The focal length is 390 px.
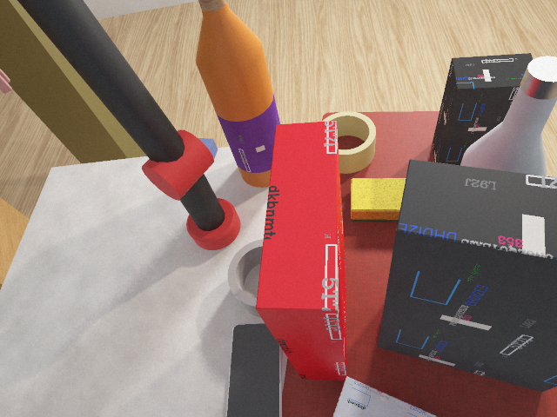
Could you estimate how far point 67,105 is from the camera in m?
1.492

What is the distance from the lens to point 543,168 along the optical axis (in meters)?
0.363

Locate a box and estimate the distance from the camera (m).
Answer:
(475, 101), 0.494 m

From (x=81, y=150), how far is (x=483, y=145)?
171.8 cm

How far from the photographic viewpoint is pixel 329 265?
275mm

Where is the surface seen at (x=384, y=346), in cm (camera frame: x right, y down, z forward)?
(13.0, 16.9, 47.6)

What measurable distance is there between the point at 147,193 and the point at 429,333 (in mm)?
520

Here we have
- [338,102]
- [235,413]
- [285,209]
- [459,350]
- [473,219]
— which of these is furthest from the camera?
[338,102]

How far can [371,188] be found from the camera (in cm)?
58.4

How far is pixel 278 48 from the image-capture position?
234.2 cm

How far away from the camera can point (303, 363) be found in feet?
1.338

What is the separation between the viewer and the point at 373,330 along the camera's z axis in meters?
0.503

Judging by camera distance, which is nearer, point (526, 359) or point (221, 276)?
point (526, 359)

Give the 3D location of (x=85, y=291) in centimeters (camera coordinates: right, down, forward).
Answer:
(-30.2, 13.0, 60.9)

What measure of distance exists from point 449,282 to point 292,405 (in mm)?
285

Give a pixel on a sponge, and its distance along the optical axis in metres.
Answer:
[376,199], 0.572 metres

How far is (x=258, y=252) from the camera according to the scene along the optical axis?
0.556 meters

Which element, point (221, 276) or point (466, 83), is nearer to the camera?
point (466, 83)

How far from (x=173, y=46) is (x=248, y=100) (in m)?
2.330
